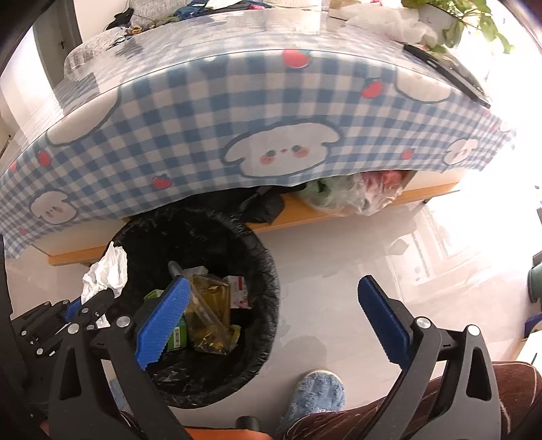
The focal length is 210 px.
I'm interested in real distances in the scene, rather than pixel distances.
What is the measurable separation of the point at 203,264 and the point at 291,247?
236 millimetres

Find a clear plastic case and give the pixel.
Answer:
(200,305)

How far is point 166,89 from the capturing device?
119 mm

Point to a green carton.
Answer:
[176,332]

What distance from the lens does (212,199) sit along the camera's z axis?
310 millimetres

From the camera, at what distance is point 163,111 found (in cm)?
13.5

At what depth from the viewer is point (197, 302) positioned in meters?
0.338

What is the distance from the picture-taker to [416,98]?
0.529 ft

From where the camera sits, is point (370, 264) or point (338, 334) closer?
point (338, 334)

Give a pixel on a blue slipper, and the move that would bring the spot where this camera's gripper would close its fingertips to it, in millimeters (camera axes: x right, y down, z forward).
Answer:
(315,396), offset (82, 336, 189)

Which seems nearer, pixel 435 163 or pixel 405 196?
pixel 435 163

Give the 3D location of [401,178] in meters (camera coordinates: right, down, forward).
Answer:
(0.287, -0.095, 0.410)

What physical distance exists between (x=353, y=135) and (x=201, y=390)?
34.8 cm

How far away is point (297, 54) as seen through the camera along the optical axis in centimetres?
12.2

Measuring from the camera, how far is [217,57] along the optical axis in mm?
114

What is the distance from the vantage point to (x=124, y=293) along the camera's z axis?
27.4cm

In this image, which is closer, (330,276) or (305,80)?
(305,80)

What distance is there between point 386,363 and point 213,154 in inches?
23.35

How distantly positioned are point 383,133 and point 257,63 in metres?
0.166

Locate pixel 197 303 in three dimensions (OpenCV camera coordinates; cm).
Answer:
(-14.2, 15.0, 33.6)
